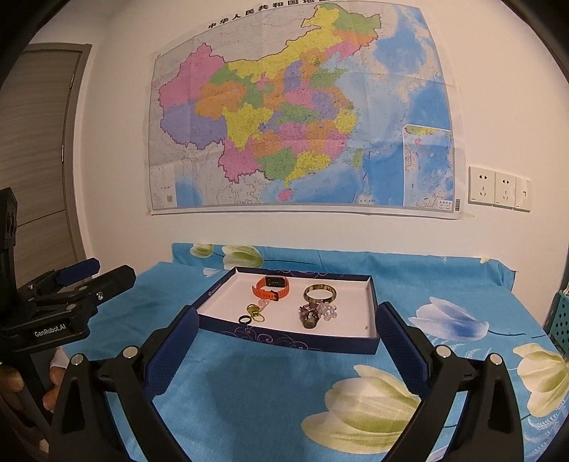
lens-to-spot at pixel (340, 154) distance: 441 millimeters
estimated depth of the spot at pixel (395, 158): 409 millimeters
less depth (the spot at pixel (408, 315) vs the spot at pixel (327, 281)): the spot at pixel (408, 315)
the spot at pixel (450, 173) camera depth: 374 millimeters
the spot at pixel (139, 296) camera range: 399 millimeters
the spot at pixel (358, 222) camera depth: 479 millimeters
